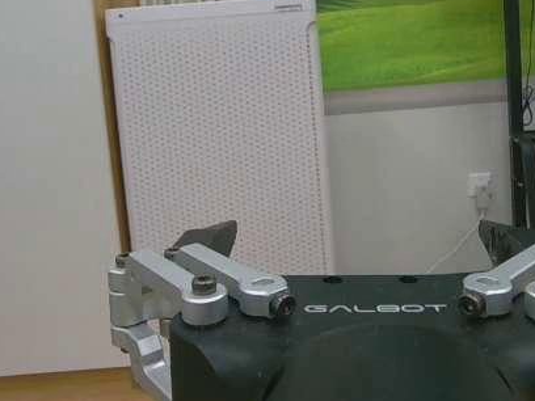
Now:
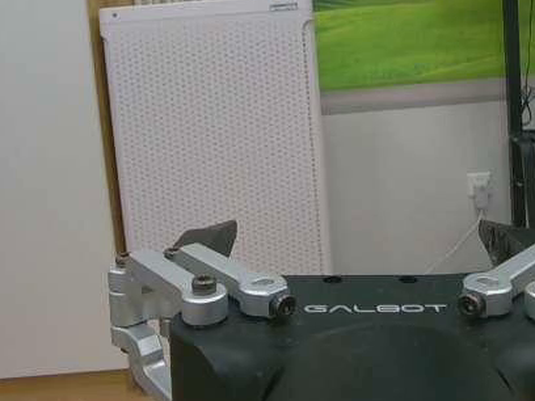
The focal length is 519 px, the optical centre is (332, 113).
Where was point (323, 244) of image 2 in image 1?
[326, 243]
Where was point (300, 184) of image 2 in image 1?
[304, 183]
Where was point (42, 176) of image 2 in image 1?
[48, 175]
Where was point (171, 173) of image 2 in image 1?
[176, 172]
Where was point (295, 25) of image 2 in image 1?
[299, 26]
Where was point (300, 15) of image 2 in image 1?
[304, 16]
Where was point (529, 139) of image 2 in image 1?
[529, 140]
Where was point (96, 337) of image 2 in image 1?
[101, 335]
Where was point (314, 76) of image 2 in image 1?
[317, 77]
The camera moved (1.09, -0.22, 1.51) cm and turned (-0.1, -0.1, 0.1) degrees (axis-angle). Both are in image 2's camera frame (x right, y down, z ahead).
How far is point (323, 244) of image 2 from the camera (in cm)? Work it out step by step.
In image 1: (326, 243)
Lens distortion: small
Corrected for the turn = (326, 243) rotated by (0.1, 0.1, -0.1) degrees = (327, 242)
Shift in x = 327 − 323 = 4 px, too small to triangulate
Depth ≈ 139.4 cm
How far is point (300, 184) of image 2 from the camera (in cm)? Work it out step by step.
In image 1: (304, 183)
Lens distortion: small
Corrected for the turn = (304, 183) rotated by (0.1, 0.1, -0.1) degrees = (305, 182)
Shift in x = 305 − 300 = 5 px, too small to triangulate
Depth ≈ 137.0 cm
